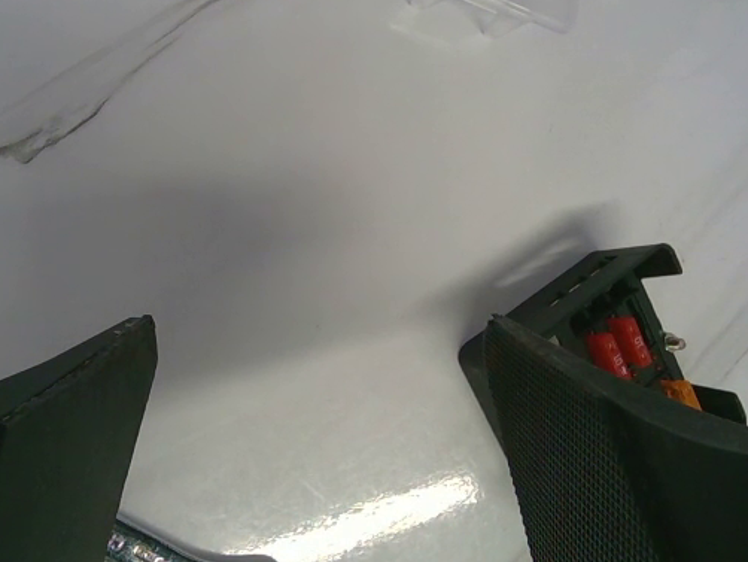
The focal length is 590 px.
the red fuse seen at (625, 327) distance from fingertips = 13.2 cm
